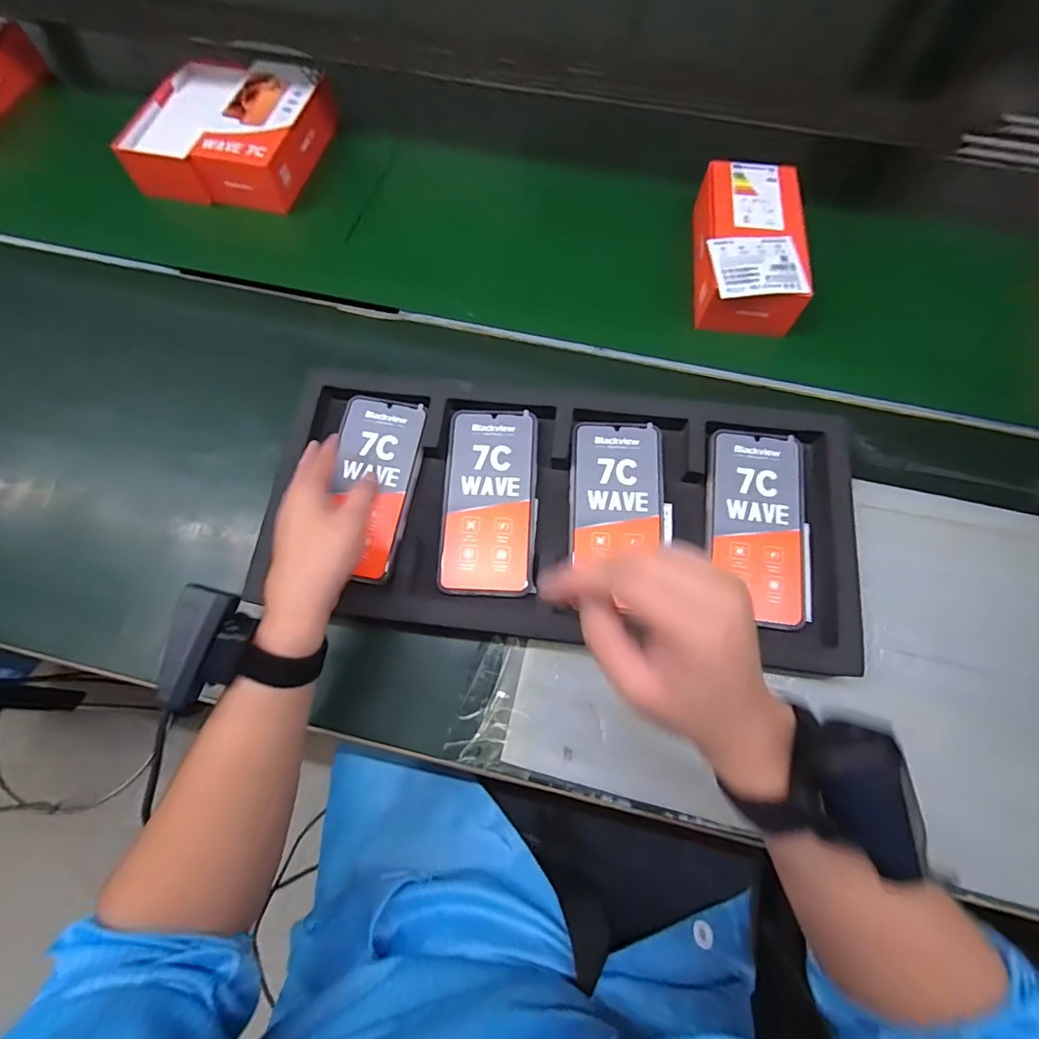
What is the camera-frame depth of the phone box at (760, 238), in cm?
53.2
